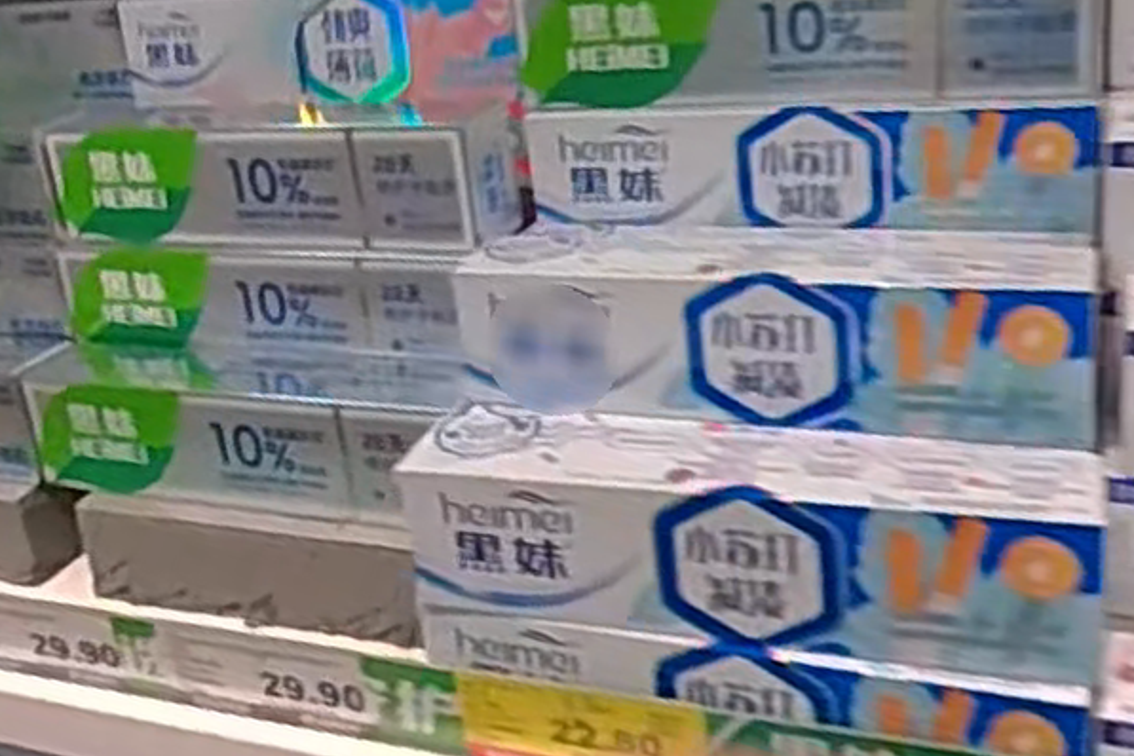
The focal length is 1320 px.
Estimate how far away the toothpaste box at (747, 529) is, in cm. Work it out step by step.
Edge pixels: (399, 498), (1104, 569)
Actual size ~ 24.2 cm
Apparent size = sqrt((1104 - 399)**2 + (569 - 498)**2) = 709 px
Depth = focal length * actual size / apparent size = 1320 * 24.2 / 709 = 45.1 cm
